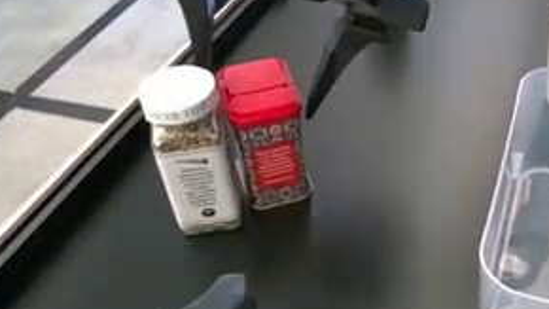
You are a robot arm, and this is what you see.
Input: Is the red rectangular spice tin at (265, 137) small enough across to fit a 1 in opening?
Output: No
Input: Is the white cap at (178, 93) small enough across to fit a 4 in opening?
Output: Yes
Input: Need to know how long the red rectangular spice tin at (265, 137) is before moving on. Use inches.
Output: 4.1
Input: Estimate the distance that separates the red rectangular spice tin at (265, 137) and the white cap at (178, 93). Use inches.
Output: 2.6
